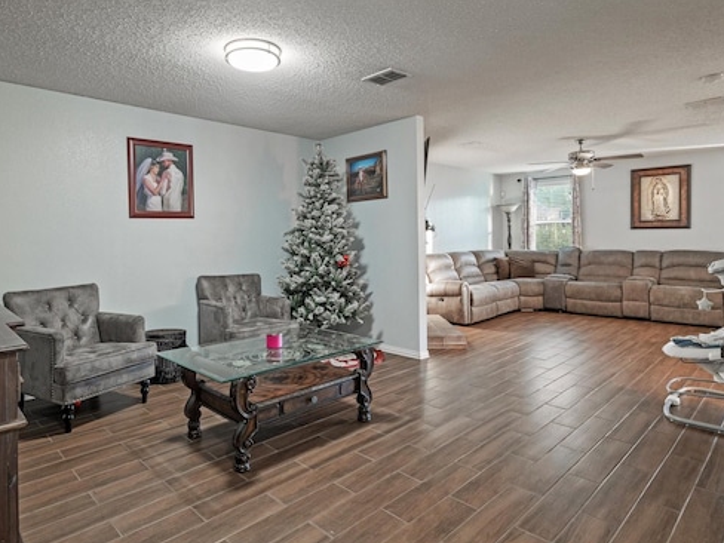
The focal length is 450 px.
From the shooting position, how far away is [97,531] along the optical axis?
6.34ft

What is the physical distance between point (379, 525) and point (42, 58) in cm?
362

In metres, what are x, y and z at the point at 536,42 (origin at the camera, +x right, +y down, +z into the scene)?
(1.15, -1.53, 3.06)

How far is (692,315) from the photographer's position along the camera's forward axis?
6.68 meters

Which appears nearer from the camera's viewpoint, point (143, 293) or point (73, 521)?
point (73, 521)

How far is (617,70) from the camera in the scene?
3.67 metres

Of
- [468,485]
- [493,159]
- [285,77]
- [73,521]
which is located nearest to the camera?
[73,521]

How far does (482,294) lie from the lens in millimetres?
6947

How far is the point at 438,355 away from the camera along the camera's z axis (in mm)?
5067

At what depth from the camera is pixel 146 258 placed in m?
4.28

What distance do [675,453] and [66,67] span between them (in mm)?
4778

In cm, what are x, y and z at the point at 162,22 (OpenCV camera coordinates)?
(-118, -147, 255)

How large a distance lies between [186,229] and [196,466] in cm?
273

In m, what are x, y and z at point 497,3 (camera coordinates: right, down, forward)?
(0.74, -1.48, 2.51)

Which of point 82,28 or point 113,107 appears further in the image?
point 113,107

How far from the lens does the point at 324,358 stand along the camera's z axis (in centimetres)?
292

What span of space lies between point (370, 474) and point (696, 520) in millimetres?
1488

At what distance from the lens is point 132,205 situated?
4.16 metres

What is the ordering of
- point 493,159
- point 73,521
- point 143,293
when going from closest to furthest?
point 73,521
point 143,293
point 493,159

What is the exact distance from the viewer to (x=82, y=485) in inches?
90.4

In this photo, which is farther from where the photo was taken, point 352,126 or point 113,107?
point 352,126

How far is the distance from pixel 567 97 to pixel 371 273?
2652mm

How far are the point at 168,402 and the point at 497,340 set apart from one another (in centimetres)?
396
